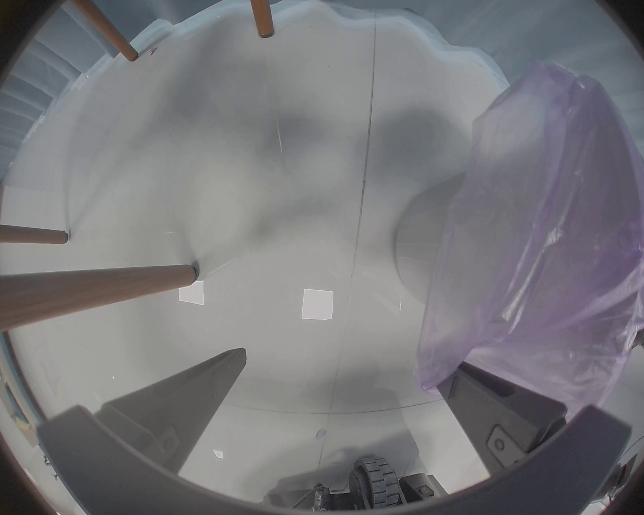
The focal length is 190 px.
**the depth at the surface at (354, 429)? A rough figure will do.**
Approximately 0.27 meters.

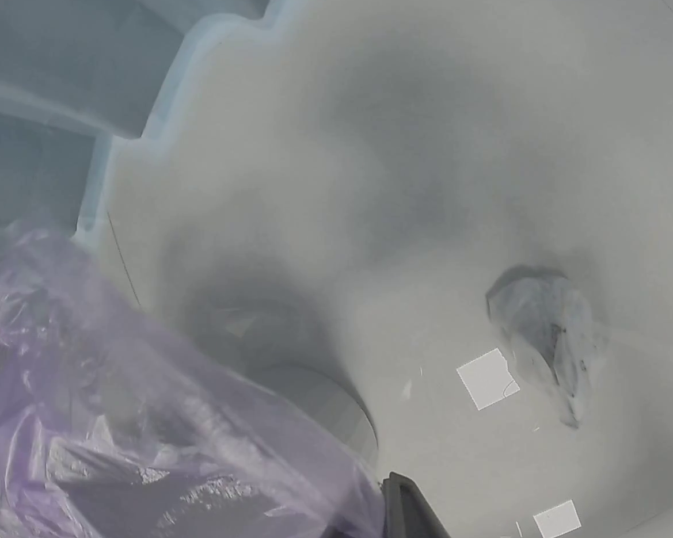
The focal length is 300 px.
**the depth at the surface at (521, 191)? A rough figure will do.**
Approximately 0.23 meters.

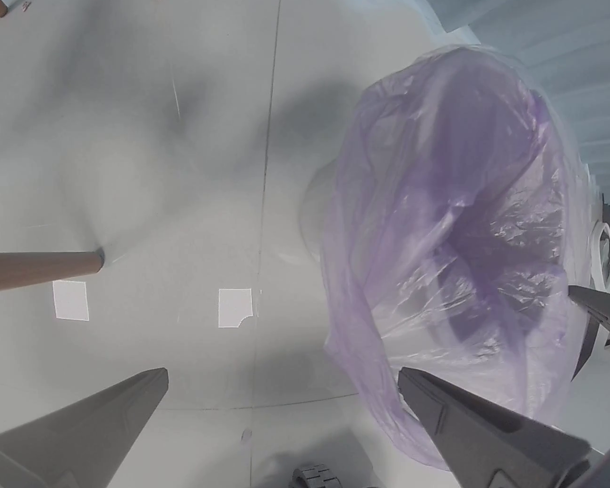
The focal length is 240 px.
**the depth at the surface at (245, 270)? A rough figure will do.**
Approximately 0.32 meters.

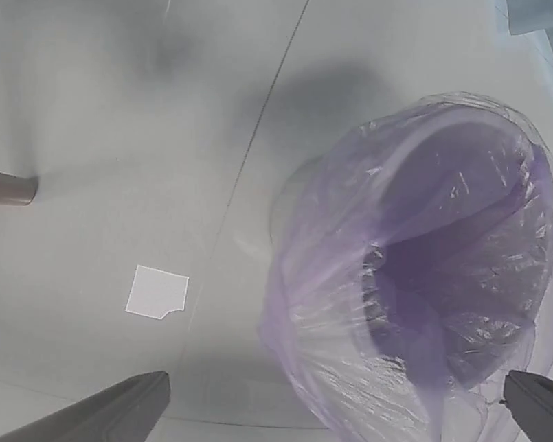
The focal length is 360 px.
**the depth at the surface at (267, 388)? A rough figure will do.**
Approximately 0.46 meters.

